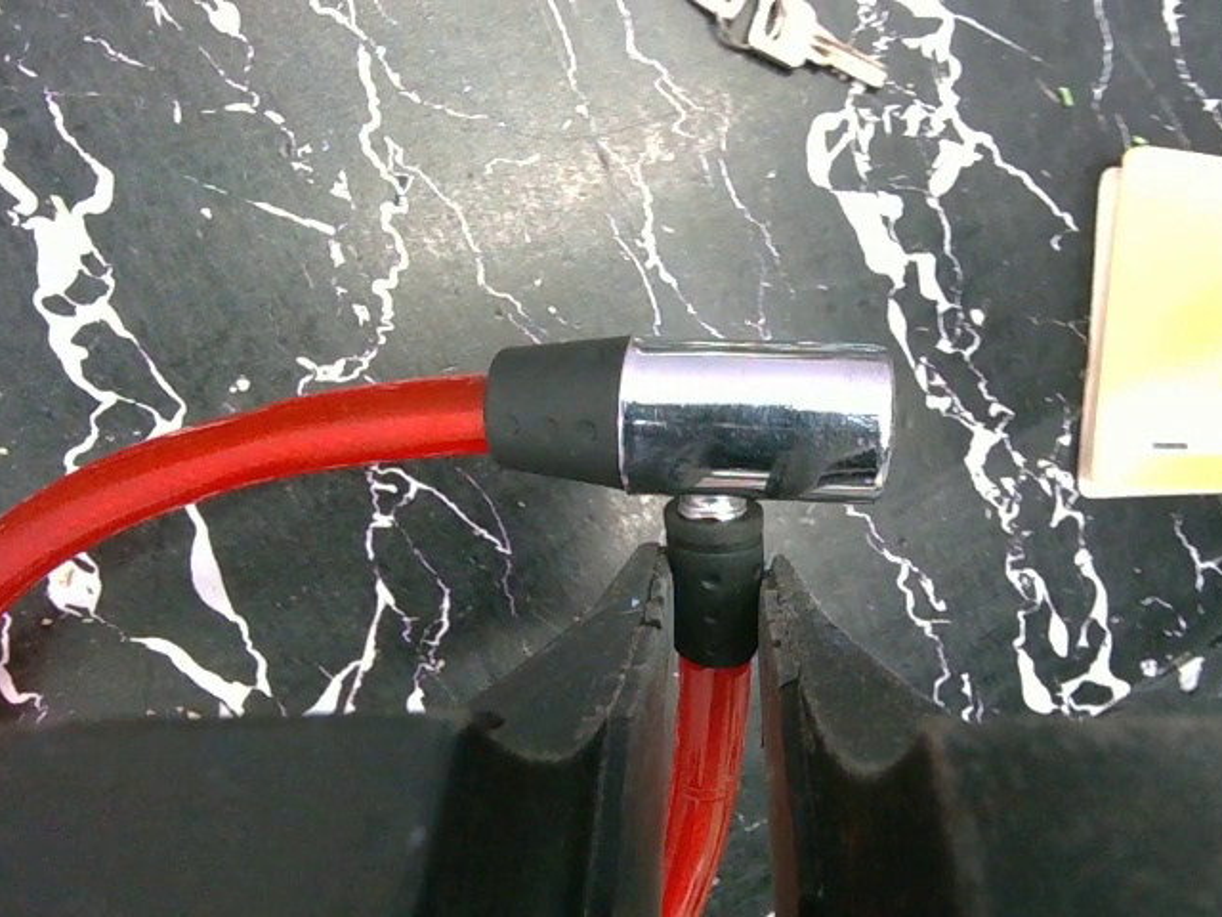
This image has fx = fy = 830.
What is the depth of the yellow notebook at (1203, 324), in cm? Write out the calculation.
True size: about 10.7 cm
Edges: (1190, 493), (1217, 156)
Size in pixels = sqrt((1217 - 1190)^2 + (493 - 156)^2) = 338 px
Depth = focal length * true size / size in pixels = 830 * 10.7 / 338 = 26.3 cm
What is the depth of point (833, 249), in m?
0.23
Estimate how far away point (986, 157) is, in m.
0.24
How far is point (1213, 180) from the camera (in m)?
0.26
